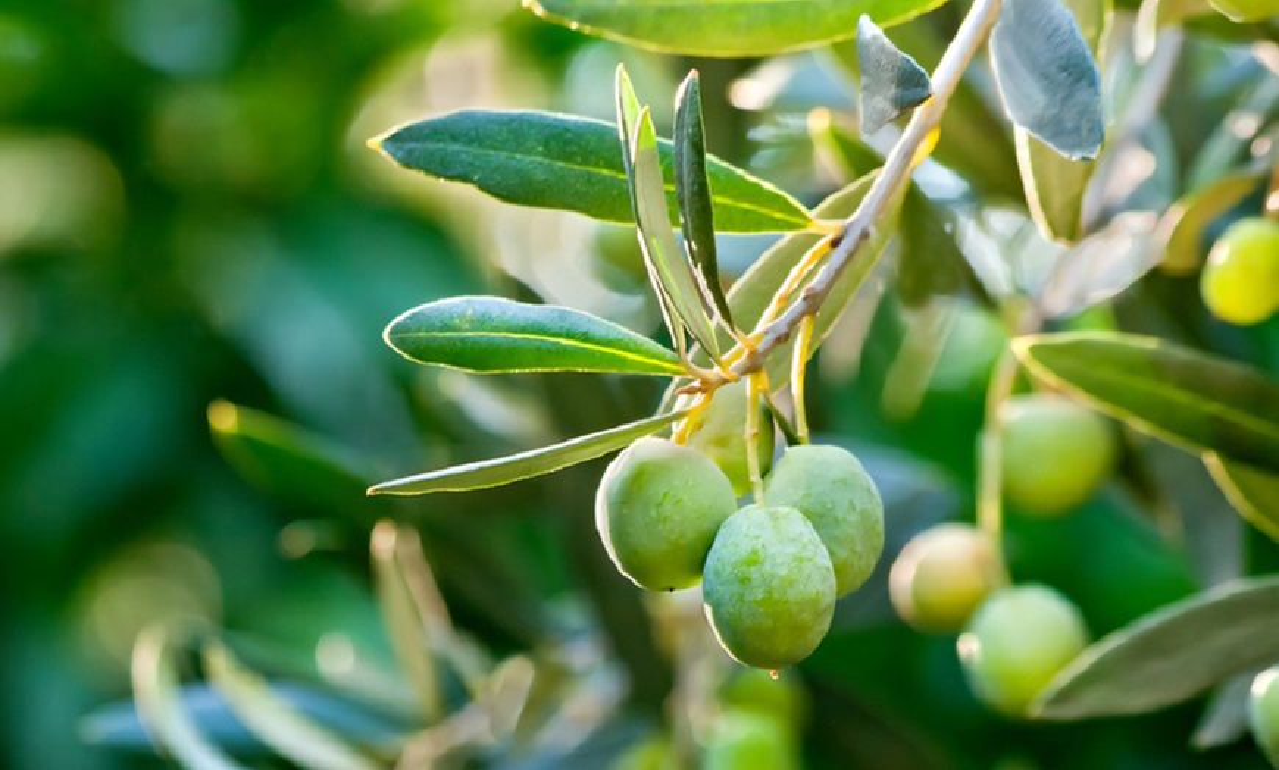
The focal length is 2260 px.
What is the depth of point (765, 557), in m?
0.260
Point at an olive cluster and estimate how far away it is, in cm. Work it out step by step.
Location: (746, 542)
Edges: (604, 472), (863, 581)
Apparent size = √((863 - 604)² + (581 - 472)²) = 281 px
True size ≈ 3.4 cm
Distance = focal length · true size / apparent size = 2260 · 3.4 / 281 = 27.3 cm
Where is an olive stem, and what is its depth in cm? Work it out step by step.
Location: (754, 437)
Edges: (751, 373), (756, 504)
Apparent size = √((756 - 751)² + (504 - 373)²) = 131 px
True size ≈ 1.6 cm
Distance = focal length · true size / apparent size = 2260 · 1.6 / 131 = 27.6 cm
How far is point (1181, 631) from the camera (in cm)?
32.7
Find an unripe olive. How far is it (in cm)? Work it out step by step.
Location: (769, 587)
Edges: (765, 507), (774, 667)
Apparent size = √((774 - 765)² + (667 - 507)²) = 160 px
True size ≈ 1.9 cm
Distance = focal length · true size / apparent size = 2260 · 1.9 / 160 = 26.8 cm
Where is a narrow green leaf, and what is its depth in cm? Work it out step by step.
Location: (572, 168)
Edges: (374, 141), (806, 212)
Apparent size = √((806 - 374)² + (212 - 141)²) = 438 px
True size ≈ 5.8 cm
Distance = focal length · true size / apparent size = 2260 · 5.8 / 438 = 29.9 cm
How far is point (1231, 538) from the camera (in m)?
0.374
